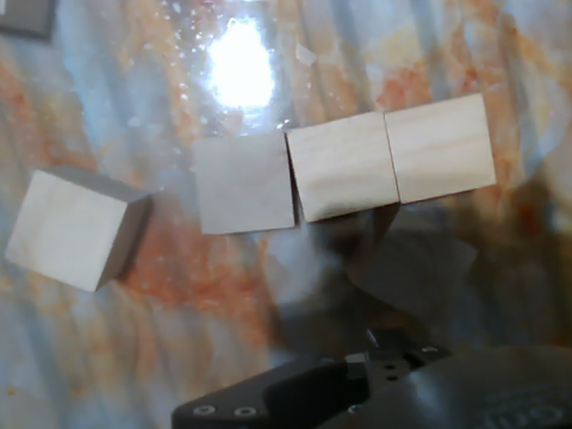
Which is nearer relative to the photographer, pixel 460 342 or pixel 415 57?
pixel 415 57

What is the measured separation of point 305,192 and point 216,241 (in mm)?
79

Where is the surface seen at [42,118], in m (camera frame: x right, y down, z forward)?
(-0.140, -0.055, 0.315)

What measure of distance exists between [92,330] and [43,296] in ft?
0.116

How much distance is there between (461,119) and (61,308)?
255 mm

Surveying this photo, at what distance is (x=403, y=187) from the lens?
0.905 ft

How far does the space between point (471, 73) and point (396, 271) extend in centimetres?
12.9

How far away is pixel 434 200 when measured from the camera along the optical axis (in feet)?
1.071

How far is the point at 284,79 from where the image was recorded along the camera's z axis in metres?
0.315

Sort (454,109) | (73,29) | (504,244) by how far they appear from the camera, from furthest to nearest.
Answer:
(504,244)
(73,29)
(454,109)

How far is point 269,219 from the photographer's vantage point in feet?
0.901

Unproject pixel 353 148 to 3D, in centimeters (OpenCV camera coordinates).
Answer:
(3.4, -3.3, 27.2)

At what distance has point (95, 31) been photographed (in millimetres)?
309

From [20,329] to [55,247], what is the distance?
0.088 m

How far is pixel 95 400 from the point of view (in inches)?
13.30

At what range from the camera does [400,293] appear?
28.1cm

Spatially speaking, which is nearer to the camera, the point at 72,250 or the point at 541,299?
the point at 72,250

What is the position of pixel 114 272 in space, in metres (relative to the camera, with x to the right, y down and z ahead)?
(-0.097, 0.033, 0.307)

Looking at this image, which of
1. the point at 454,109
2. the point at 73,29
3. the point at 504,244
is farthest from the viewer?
the point at 504,244

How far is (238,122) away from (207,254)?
0.268ft

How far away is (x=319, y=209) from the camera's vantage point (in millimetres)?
276

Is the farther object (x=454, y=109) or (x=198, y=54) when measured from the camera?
(x=198, y=54)

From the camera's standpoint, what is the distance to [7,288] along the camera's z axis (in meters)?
0.328
